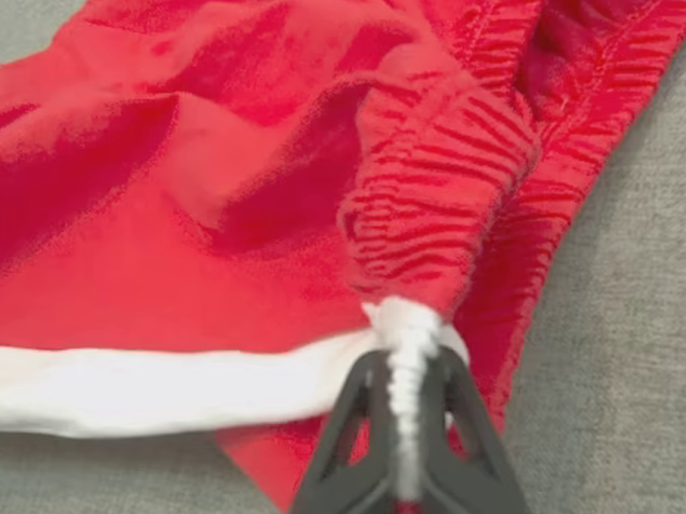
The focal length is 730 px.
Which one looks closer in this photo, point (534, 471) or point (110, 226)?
point (534, 471)

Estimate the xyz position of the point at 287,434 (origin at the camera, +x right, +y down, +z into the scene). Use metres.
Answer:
(-0.011, 0.035, 0.139)

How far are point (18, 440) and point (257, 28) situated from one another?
0.121 metres

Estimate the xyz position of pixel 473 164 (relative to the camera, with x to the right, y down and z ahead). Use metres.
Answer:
(0.020, -0.014, 0.111)

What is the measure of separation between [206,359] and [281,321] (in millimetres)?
17

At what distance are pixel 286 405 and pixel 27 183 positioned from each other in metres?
0.091

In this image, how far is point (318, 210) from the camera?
0.161 m

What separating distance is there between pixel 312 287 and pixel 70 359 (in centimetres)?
5.6

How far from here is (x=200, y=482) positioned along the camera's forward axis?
0.157 m

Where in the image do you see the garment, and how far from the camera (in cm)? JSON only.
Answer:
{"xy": [204, 108], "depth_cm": 18.3}

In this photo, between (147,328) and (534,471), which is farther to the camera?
(147,328)

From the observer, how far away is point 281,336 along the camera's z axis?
15.1cm

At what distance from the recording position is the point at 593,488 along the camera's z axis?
0.120m

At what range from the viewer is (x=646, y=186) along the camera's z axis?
14.8 cm

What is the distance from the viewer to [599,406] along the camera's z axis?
0.416 feet

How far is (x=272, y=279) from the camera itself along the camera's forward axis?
0.161m

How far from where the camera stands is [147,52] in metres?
0.228
